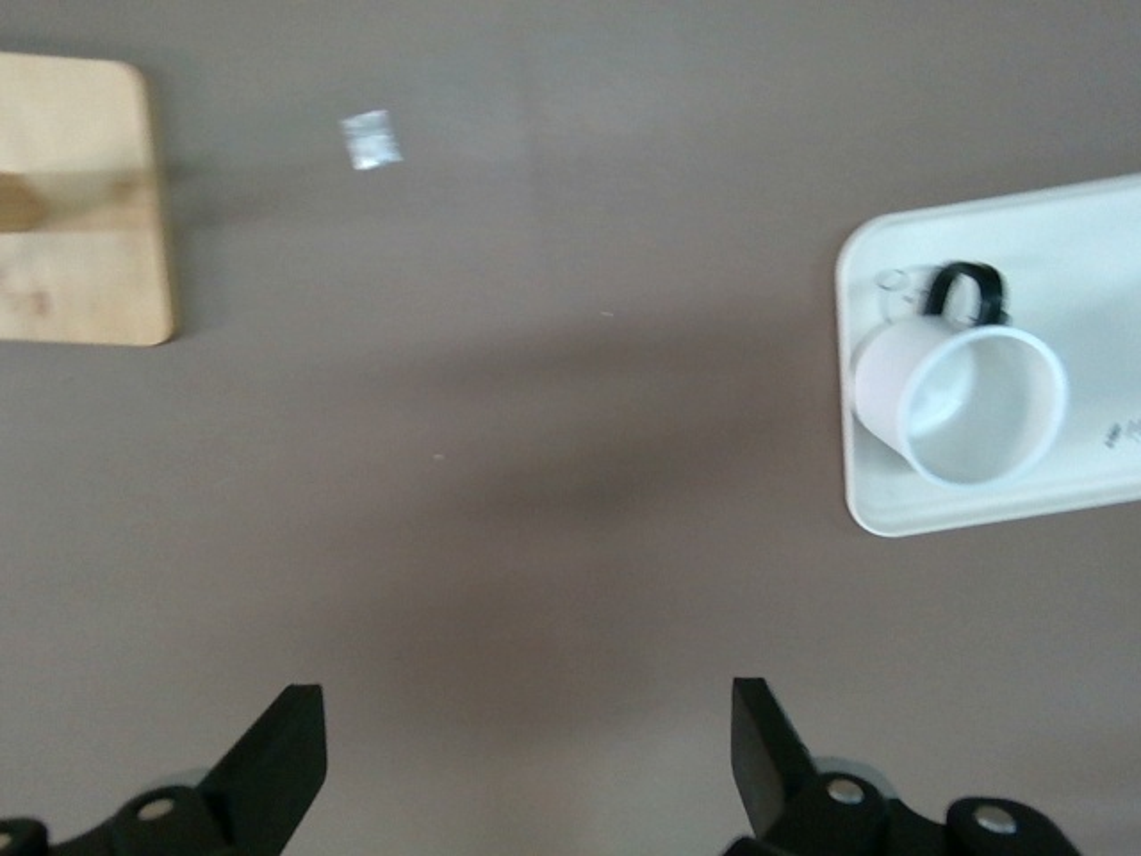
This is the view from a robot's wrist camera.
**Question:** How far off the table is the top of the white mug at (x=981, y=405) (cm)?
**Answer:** 8.3

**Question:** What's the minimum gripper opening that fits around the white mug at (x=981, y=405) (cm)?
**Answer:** 10.9

